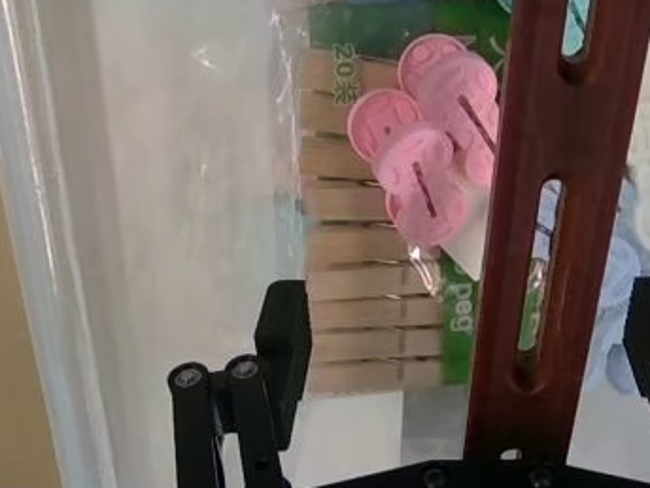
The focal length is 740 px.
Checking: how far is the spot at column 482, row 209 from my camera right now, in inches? I'd say 9.8 in.
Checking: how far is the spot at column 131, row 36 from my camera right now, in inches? I'd say 9.9 in.
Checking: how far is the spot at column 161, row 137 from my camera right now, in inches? I'd say 10.5 in.
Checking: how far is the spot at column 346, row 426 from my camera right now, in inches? I'd say 11.9 in.
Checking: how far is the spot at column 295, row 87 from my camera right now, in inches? I'd say 9.8 in.
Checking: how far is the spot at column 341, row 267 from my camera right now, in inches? I'd say 10.4 in.
